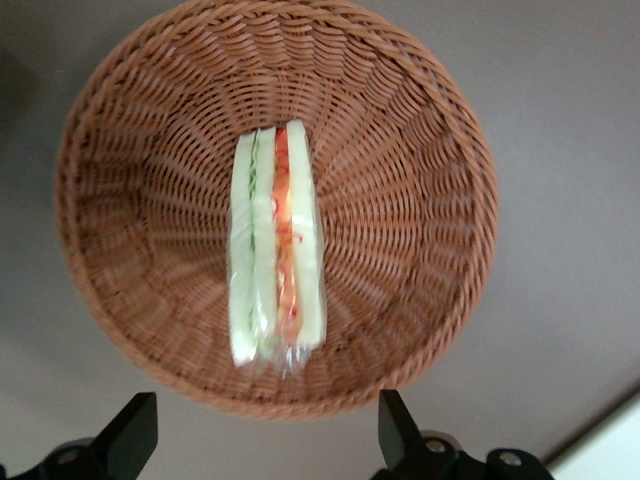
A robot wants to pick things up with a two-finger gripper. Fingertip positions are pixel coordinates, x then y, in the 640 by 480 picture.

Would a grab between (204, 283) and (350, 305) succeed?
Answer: Yes

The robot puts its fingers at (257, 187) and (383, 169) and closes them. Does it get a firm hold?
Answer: No

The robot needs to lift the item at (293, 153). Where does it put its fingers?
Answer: [[211, 276], [340, 246]]

